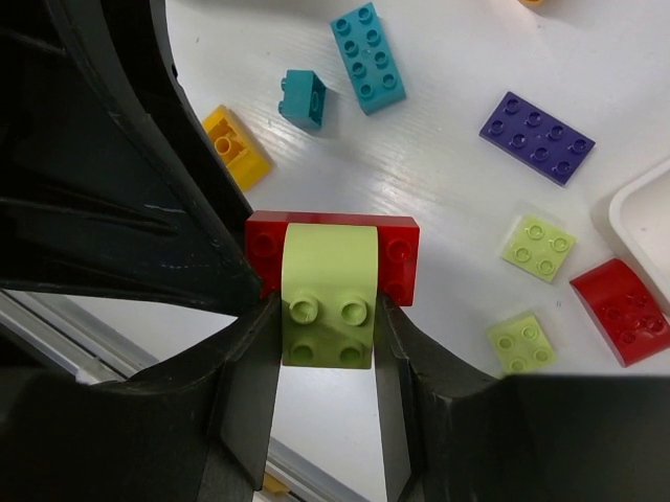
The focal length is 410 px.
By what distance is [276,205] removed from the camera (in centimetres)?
31.2

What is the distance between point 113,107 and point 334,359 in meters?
0.099

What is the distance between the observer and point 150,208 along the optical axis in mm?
119

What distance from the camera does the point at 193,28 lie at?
0.323 metres

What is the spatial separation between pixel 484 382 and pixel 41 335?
42.2 centimetres

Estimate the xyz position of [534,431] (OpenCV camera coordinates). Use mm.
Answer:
(15, 14, 31)

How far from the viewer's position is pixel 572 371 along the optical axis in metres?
0.268

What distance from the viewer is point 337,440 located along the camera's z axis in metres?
0.308

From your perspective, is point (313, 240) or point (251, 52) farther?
point (251, 52)

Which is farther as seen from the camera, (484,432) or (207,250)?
(207,250)

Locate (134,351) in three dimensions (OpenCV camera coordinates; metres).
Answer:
(-0.178, 0.088, 0.347)

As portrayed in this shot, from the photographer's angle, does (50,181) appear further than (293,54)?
No

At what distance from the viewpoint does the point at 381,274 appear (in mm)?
150

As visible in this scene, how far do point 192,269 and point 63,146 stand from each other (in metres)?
0.048

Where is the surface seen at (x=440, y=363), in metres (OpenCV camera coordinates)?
(0.019, 0.023, 0.082)

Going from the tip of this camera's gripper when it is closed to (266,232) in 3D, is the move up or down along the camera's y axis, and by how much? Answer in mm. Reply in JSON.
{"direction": "up", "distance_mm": 25}

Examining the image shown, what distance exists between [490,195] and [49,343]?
1.280ft

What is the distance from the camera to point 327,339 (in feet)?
0.450

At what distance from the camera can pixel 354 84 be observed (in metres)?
0.276

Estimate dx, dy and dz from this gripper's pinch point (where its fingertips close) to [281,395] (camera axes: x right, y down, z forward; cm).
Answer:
(-4.3, 9.5, 16.8)

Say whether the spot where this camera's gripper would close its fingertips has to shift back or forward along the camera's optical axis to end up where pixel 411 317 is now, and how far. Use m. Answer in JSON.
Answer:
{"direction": "forward", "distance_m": 0.143}

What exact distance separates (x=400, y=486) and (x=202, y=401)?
41mm

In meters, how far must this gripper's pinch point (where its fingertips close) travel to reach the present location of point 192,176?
0.072

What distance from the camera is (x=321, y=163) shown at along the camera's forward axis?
11.92 inches

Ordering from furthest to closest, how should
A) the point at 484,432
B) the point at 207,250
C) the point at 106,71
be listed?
the point at 207,250, the point at 106,71, the point at 484,432

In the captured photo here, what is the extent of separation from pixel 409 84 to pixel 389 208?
0.288 ft

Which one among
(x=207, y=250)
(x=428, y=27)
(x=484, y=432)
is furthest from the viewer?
(x=428, y=27)
